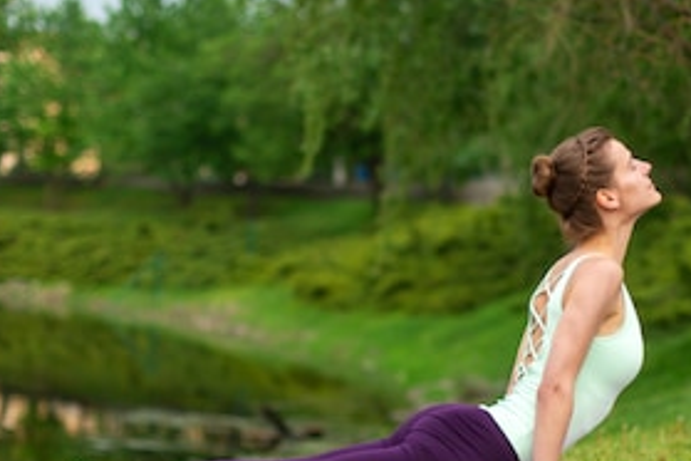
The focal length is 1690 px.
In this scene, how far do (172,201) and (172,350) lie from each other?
1215 inches

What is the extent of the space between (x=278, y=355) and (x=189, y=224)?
79.6 ft

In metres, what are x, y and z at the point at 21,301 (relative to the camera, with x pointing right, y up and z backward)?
(-10.35, -2.26, -54.29)

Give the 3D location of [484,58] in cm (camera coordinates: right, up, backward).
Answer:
(177, 220, -2154)

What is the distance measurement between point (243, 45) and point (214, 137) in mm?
4259

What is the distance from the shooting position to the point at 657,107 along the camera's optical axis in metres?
20.6

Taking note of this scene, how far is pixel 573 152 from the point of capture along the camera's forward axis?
7.53m

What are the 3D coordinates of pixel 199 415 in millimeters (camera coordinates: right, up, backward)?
(-2094, -2650, -24243)

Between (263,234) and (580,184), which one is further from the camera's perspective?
(263,234)

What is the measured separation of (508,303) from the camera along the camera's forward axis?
34886 millimetres

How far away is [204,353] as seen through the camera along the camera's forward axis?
36.5 meters

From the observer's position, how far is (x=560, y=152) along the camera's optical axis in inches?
298

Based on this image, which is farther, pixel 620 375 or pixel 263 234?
pixel 263 234

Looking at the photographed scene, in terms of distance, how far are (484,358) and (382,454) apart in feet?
75.7

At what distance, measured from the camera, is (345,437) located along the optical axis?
72.2ft

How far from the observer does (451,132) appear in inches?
934

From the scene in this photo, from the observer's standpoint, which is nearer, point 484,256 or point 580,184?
point 580,184

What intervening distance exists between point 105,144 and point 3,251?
6.95 m

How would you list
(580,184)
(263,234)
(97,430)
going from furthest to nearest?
(263,234), (97,430), (580,184)

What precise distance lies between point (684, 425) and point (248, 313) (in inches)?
1212

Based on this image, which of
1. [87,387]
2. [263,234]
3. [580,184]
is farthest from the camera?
[263,234]

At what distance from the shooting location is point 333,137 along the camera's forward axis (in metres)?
52.8

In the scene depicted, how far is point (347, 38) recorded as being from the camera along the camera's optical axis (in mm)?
20888
